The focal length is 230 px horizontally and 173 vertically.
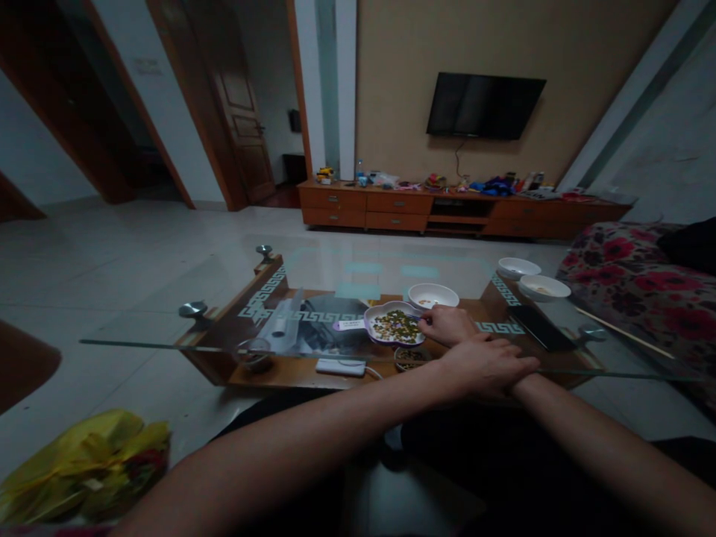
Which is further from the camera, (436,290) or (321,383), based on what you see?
(321,383)

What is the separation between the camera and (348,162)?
1.97 meters

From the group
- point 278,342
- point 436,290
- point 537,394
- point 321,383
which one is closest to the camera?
point 537,394

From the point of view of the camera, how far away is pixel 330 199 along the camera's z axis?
1.84 metres

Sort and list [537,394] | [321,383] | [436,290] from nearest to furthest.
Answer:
[537,394], [436,290], [321,383]

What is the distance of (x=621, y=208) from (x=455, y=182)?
137.6cm

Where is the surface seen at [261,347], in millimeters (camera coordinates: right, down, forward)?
(-273, 299, 685)

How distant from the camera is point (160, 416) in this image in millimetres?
736

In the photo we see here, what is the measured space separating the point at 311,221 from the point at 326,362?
1.57 m

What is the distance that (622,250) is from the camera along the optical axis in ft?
3.07

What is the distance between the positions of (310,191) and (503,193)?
154.9 centimetres

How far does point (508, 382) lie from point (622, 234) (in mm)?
1296

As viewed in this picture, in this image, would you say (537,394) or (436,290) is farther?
(436,290)

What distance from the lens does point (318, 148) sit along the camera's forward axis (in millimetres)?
1939

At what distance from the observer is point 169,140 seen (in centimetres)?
210.5

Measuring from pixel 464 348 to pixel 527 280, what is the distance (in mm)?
488

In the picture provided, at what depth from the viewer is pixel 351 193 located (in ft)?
5.97

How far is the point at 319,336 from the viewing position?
0.81 metres

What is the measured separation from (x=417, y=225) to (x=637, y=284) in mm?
1385

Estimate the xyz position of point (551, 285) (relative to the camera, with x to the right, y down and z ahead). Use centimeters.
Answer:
(55.4, 6.6, 62.0)

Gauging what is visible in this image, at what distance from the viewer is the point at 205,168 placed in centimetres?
224.8

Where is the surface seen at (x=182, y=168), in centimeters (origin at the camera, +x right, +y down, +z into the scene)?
(-160.2, -121.8, 227.9)

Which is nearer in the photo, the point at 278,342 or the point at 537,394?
the point at 537,394
